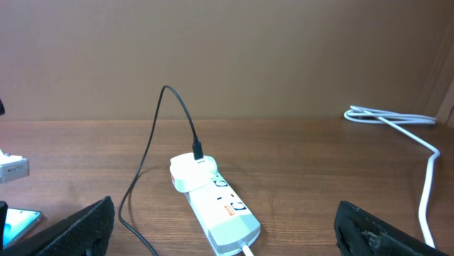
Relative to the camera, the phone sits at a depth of 32.0 centimeters.
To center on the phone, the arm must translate left.
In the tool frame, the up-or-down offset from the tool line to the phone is 17.9 centimeters down.
